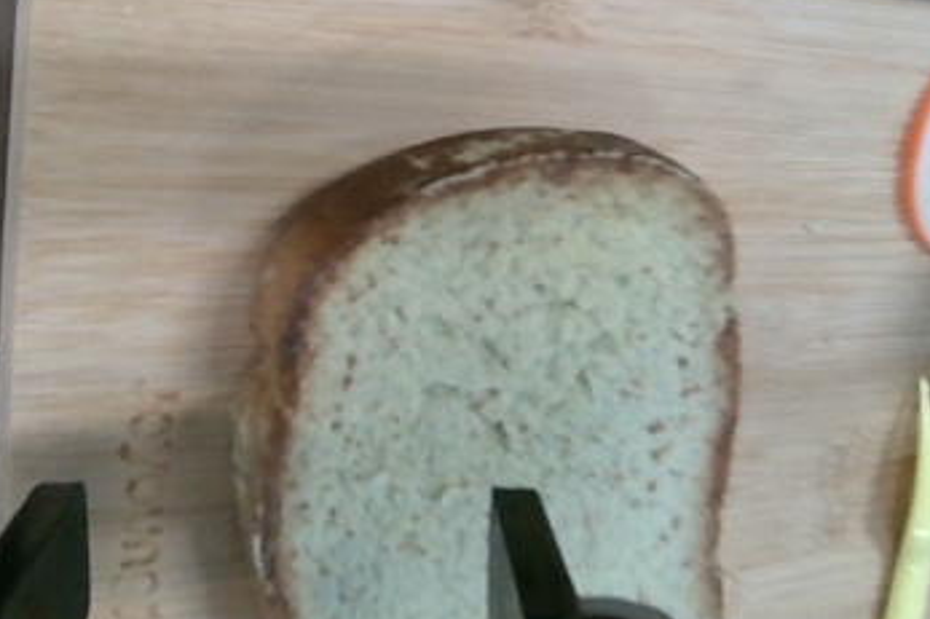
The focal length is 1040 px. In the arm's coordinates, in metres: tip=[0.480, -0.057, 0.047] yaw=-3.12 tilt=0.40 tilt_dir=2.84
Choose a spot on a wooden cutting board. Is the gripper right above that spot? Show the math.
Wooden cutting board: pixel (167, 129)
Going straight down, the gripper lands at: (240, 446)
Gap right in the image ≈ -0.008 m
Gap up in the image ≈ 0.058 m
Image right, in the arm's axes = (cos(yaw), sin(yaw)) = (cos(-3.12), sin(-3.12)) = (-1.000, -0.022)
Image up, in the arm's axes = (-sin(yaw), cos(yaw)) = (0.022, -1.000)
Move = gap right * image right + gap up * image up = -0.008 * (-1.000, -0.022) + 0.058 * (0.022, -1.000) = (0.009, -0.058) m
Goal = tip + move = (0.480, -0.057) + (0.009, -0.058) = (0.489, -0.115) m
Distance to move = sqrt(0.009^2 + (-0.058)^2) = 0.059 m
Lined up (within 0.02 m)? 0.059 >= 0.02, so no
